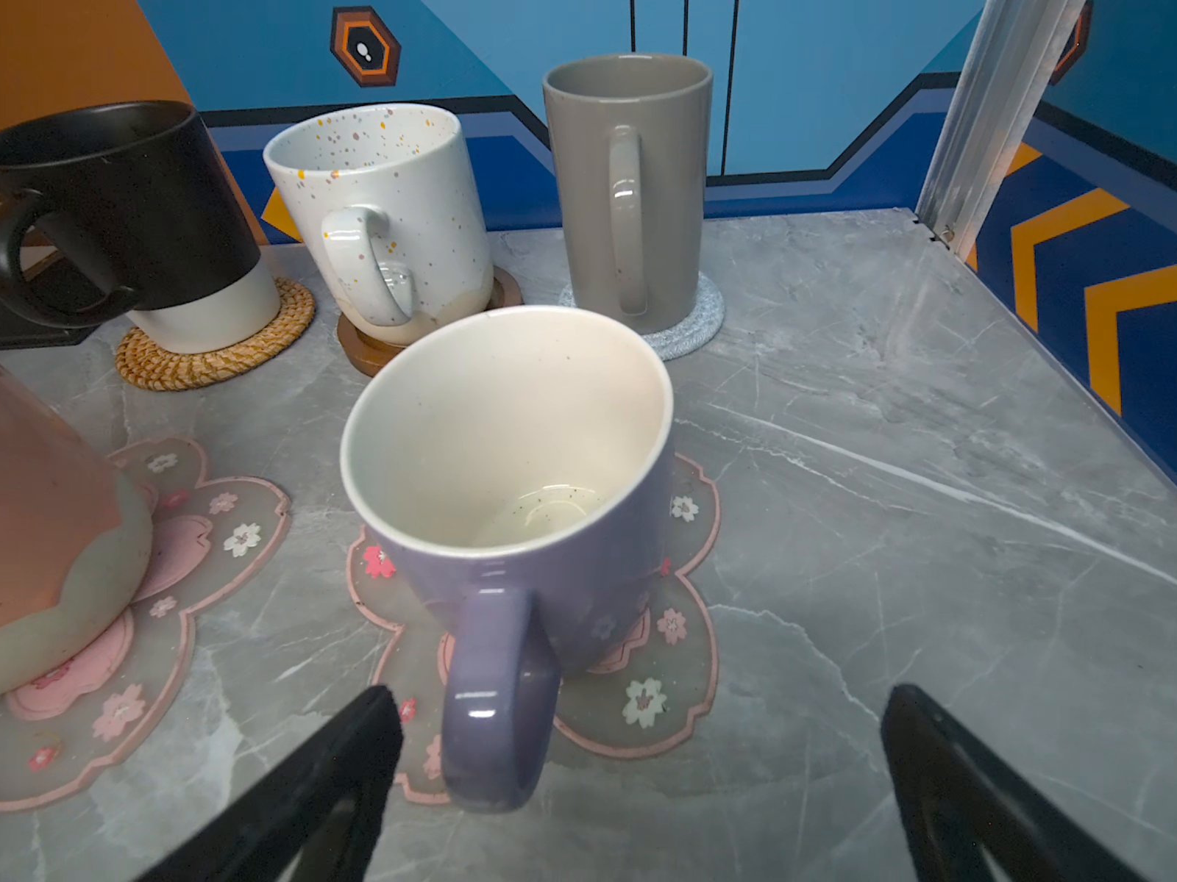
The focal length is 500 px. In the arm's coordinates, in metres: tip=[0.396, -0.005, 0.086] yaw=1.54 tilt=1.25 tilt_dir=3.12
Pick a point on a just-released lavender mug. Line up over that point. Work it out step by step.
Just-released lavender mug: at (506, 436)
Where the gripper would land: (642, 797)
Offset right in the image ≈ -0.049 m
Offset up in the image ≈ 0.099 m
Image right, in the arm's axes = (cos(yaw), sin(yaw)) = (cos(1.54), sin(1.54)) = (0.031, 1.000)
Image up, in the arm's axes = (-sin(yaw), cos(yaw)) = (-1.000, 0.031)
Move = offset right · image right + offset up · image up = -0.049 · (0.031, 1.000) + 0.099 · (-1.000, 0.031) = (-0.101, -0.046) m
Target = tip + move = (0.396, -0.005) + (-0.101, -0.046) = (0.295, -0.051) m
Distance to move = √((-0.101)² + (-0.046)²) = 0.111 m
Already lined up (within 0.02 m)? 0.111 ≥ 0.02, so no
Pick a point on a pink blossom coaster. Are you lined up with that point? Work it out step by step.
Pink blossom coaster: at (226, 543)
Where the gripper would land: (642, 797)
Offset right in the image ≈ -0.176 m
Offset up in the image ≈ 0.086 m
Image right, in the arm's axes = (cos(yaw), sin(yaw)) = (cos(1.54), sin(1.54)) = (0.031, 1.000)
Image up, in the arm's axes = (-sin(yaw), cos(yaw)) = (-1.000, 0.031)
Move = offset right · image right + offset up · image up = -0.176 · (0.031, 1.000) + 0.086 · (-1.000, 0.031) = (-0.091, -0.173) m
Target = tip + move = (0.396, -0.005) + (-0.091, -0.173) = (0.305, -0.178) m
Distance to move = √((-0.091)² + (-0.173)²) = 0.195 m
Lined up (within 0.02 m)? 0.195 ≥ 0.02, so no
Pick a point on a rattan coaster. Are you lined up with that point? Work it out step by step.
Rattan coaster: at (153, 369)
Where the gripper would land: (642, 797)
Offset right in the image ≈ -0.277 m
Offset up in the image ≈ 0.193 m
Image right, in the arm's axes = (cos(yaw), sin(yaw)) = (cos(1.54), sin(1.54)) = (0.031, 1.000)
Image up, in the arm's axes = (-sin(yaw), cos(yaw)) = (-1.000, 0.031)
Move = offset right · image right + offset up · image up = -0.277 · (0.031, 1.000) + 0.193 · (-1.000, 0.031) = (-0.202, -0.271) m
Target = tip + move = (0.396, -0.005) + (-0.202, -0.271) = (0.194, -0.276) m
Distance to move = √((-0.202)² + (-0.271)²) = 0.338 m
Lined up (within 0.02 m)? 0.338 ≥ 0.02, so no
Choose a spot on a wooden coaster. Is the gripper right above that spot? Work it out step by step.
Wooden coaster: at (369, 353)
Where the gripper would land: (642, 797)
Offset right in the image ≈ -0.151 m
Offset up in the image ≈ 0.194 m
Image right, in the arm's axes = (cos(yaw), sin(yaw)) = (cos(1.54), sin(1.54)) = (0.031, 1.000)
Image up, in the arm's axes = (-sin(yaw), cos(yaw)) = (-1.000, 0.031)
Move = offset right · image right + offset up · image up = -0.151 · (0.031, 1.000) + 0.194 · (-1.000, 0.031) = (-0.199, -0.145) m
Target = tip + move = (0.396, -0.005) + (-0.199, -0.145) = (0.197, -0.150) m
Distance to move = √((-0.199)² + (-0.145)²) = 0.246 m
Lined up (within 0.02 m)? 0.246 ≥ 0.02, so no
